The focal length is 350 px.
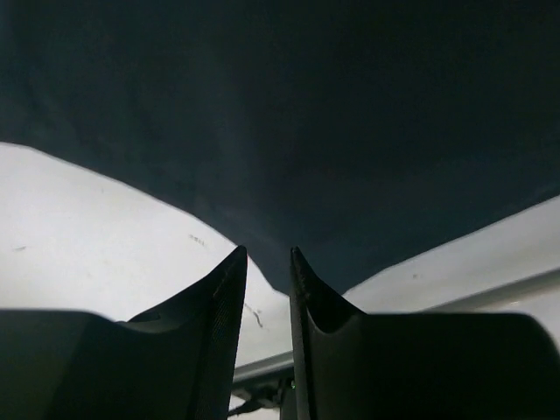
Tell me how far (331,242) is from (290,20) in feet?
0.438

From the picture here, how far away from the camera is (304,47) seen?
14.5cm

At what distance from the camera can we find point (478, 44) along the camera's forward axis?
0.136 m

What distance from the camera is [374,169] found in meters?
0.182

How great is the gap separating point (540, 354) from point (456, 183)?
0.559ft

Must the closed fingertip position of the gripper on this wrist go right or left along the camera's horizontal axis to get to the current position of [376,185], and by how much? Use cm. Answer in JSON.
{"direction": "right", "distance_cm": 5.9}

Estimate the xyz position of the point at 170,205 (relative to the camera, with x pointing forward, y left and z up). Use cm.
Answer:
(21.8, 7.0, 0.5)

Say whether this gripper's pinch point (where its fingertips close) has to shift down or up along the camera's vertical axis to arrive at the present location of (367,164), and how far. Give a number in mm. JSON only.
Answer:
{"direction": "up", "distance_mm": 42}

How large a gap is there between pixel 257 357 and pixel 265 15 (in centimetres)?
32.3

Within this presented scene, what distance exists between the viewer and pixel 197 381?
0.221ft

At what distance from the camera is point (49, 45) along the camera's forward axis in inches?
6.04

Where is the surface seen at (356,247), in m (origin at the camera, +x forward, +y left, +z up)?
(0.226, -0.050, -0.022)

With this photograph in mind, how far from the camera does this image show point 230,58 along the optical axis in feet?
0.496

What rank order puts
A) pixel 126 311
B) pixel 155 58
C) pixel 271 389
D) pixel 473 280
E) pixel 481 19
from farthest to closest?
pixel 271 389 > pixel 126 311 > pixel 473 280 > pixel 155 58 > pixel 481 19

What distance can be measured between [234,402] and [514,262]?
1.177ft

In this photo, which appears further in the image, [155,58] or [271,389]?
[271,389]

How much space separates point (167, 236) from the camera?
24.0cm

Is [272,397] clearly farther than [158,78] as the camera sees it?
Yes

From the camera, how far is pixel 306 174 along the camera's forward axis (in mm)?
189

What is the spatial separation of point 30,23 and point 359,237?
19.9 cm

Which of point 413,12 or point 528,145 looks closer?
point 413,12

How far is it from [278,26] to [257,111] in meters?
0.040

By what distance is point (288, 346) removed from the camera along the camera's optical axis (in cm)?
33.8

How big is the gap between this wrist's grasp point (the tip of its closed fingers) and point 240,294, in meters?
0.025

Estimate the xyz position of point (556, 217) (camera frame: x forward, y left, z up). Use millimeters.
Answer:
(197, -160, -2)

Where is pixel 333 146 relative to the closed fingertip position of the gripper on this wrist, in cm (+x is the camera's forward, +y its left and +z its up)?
(2.6, -3.4, 5.1)

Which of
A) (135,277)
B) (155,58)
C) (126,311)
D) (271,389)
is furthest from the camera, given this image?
(271,389)
